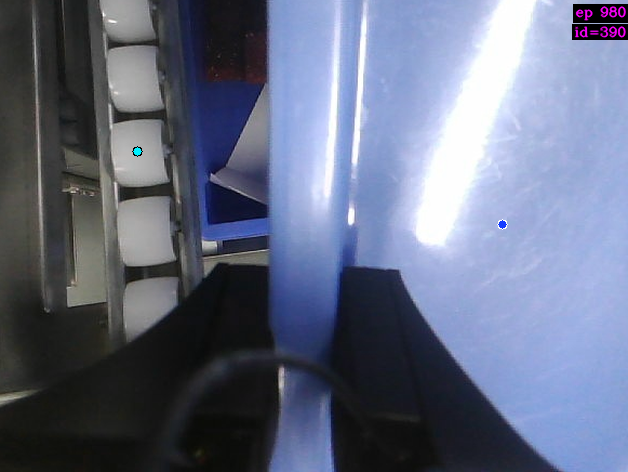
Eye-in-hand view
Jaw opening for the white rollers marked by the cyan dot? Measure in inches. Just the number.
1.0
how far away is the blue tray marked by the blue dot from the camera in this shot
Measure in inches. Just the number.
5.9
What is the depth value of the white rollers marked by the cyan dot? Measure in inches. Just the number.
10.0
